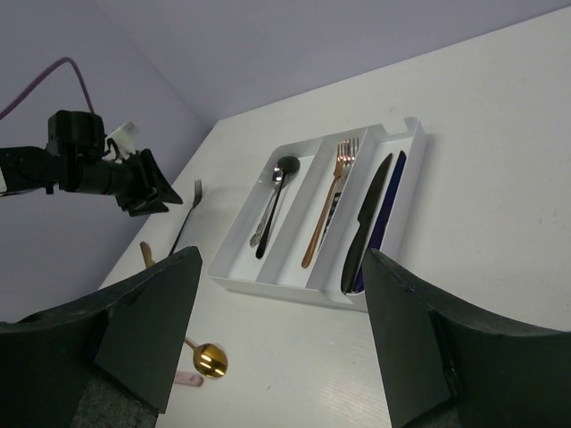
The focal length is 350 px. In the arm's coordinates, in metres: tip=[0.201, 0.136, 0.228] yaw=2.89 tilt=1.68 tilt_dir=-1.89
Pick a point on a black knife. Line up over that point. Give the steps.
Black knife: pixel (351, 263)
Going straight down, the gripper lands at: (442, 406)
Gap right in the picture ≈ -0.054 m
Gap up in the picture ≈ 0.159 m
Picture right, in the arm's axes = (cos(yaw), sin(yaw)) = (cos(2.89), sin(2.89)) = (-0.969, 0.249)
Picture up, in the arm's axes = (-sin(yaw), cos(yaw)) = (-0.249, -0.969)
Move = gap right × picture right + gap up × picture up = -0.054 × (-0.969, 0.249) + 0.159 × (-0.249, -0.969) = (0.013, -0.168) m
Target = tip + move = (0.201, 0.136) + (0.013, -0.168) = (0.214, -0.032) m
Distance to move = √(0.013² + (-0.168)²) = 0.169 m
Lined up already (within 0.02 m)? 0.169 ≥ 0.02, so no
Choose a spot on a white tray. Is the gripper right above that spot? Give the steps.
White tray: pixel (278, 276)
Going straight down, the gripper lands at: (442, 406)
Gap right in the picture ≈ -0.159 m
Gap up in the picture ≈ 0.184 m
Picture right, in the arm's axes = (cos(yaw), sin(yaw)) = (cos(2.89), sin(2.89)) = (-0.969, 0.249)
Picture up, in the arm's axes = (-sin(yaw), cos(yaw)) = (-0.249, -0.969)
Move = gap right × picture right + gap up × picture up = -0.159 × (-0.969, 0.249) + 0.184 × (-0.249, -0.969) = (0.108, -0.218) m
Target = tip + move = (0.201, 0.136) + (0.108, -0.218) = (0.309, -0.082) m
Distance to move = √(0.108² + (-0.218)²) = 0.243 m
Lined up (within 0.02 m)? 0.243 ≥ 0.02, so no
